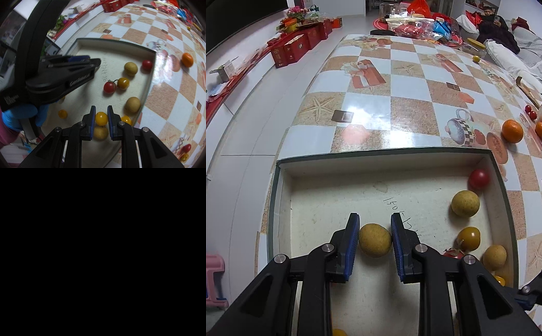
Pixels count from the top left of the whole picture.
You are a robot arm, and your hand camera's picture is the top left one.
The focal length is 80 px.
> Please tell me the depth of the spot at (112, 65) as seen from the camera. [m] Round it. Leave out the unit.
0.17
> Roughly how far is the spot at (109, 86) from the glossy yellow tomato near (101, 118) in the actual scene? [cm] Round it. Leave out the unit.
6
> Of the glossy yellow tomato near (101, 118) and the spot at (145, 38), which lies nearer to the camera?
glossy yellow tomato near (101, 118)
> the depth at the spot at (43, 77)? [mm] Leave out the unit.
54
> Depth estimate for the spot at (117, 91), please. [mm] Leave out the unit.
150
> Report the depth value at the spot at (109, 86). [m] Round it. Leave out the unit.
0.14
